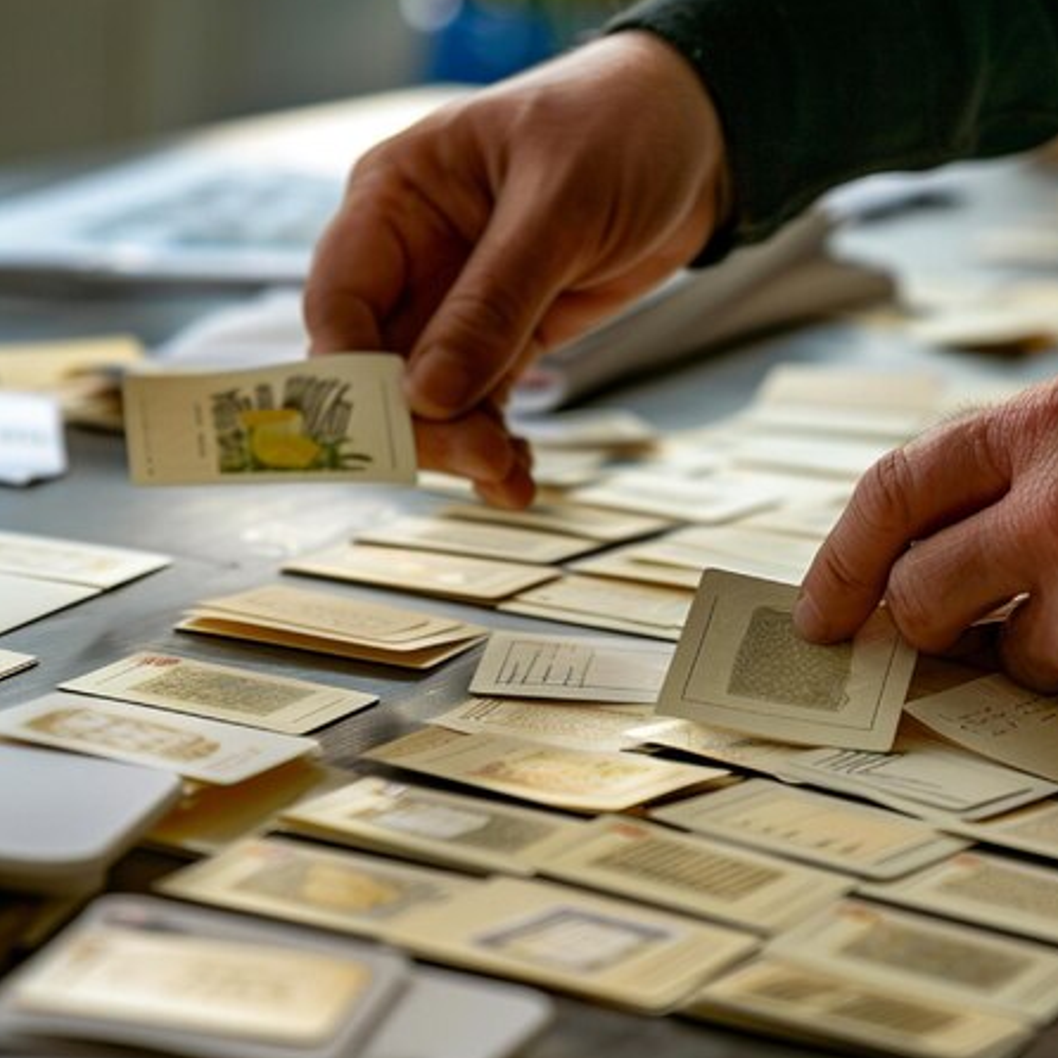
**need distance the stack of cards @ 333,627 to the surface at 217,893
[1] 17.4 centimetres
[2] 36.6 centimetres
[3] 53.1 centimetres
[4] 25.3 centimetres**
1

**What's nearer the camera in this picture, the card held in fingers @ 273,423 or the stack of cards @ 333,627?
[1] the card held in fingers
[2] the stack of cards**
2

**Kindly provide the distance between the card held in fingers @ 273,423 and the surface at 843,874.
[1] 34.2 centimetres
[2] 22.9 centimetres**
1

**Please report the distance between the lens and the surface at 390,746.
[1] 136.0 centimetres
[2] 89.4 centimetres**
2

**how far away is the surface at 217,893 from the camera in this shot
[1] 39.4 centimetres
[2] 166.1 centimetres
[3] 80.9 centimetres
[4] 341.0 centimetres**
3

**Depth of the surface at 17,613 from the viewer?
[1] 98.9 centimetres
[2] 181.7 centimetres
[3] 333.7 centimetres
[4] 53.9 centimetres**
1

